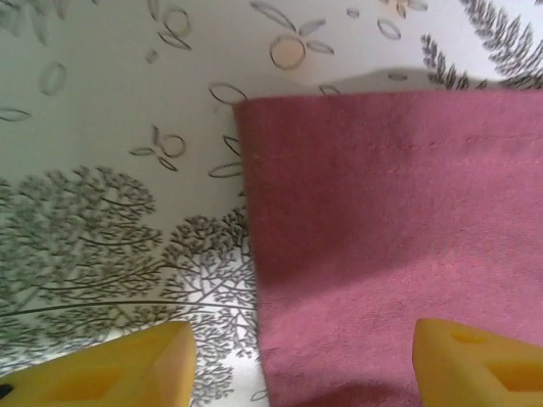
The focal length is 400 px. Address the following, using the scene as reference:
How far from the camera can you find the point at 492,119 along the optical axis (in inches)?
4.18

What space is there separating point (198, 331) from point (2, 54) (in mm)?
79

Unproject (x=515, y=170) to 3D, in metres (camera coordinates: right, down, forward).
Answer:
(0.071, -0.010, 0.110)

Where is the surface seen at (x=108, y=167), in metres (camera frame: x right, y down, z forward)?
(-0.038, -0.009, 0.096)

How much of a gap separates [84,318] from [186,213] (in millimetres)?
37

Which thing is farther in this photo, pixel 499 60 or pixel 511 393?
pixel 499 60

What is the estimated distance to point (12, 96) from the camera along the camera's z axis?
91 mm

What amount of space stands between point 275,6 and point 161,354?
8.1 centimetres

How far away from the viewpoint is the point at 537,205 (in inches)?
4.45

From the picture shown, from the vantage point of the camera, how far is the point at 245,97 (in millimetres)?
97

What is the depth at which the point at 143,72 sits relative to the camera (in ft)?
0.31

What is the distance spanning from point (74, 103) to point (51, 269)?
4.0cm

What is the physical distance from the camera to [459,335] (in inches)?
3.11

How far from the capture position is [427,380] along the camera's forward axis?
0.09m

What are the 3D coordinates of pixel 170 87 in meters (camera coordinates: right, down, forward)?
(-0.024, -0.027, 0.095)

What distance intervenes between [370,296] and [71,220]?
0.08m

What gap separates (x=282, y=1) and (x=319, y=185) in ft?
0.15

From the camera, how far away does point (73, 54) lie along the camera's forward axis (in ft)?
0.30

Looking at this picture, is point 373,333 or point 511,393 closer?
point 511,393

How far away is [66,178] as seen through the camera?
9.6cm
